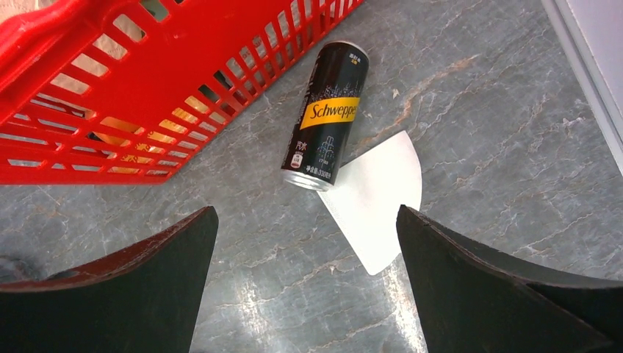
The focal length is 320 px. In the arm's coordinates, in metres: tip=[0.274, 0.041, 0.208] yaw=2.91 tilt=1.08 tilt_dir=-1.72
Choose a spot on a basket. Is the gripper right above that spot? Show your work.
Basket: pixel (113, 113)
Where the gripper would land: (335, 227)
Offset right in the image ≈ -0.141 m
Offset up in the image ≈ 0.074 m
Image right, in the arm's axes = (cos(yaw), sin(yaw)) = (cos(2.91), sin(2.91)) = (-0.973, 0.230)
Image up, in the arm's axes = (-sin(yaw), cos(yaw)) = (-0.230, -0.973)
Move = offset right · image right + offset up · image up = -0.141 · (-0.973, 0.230) + 0.074 · (-0.230, -0.973) = (0.120, -0.104) m
Goal = tip + move = (0.274, 0.041) + (0.120, -0.104) = (0.394, -0.063) m
Distance to move = √(0.120² + (-0.104)²) = 0.159 m
Lined up (within 0.02 m)? 0.159 ≥ 0.02, so no
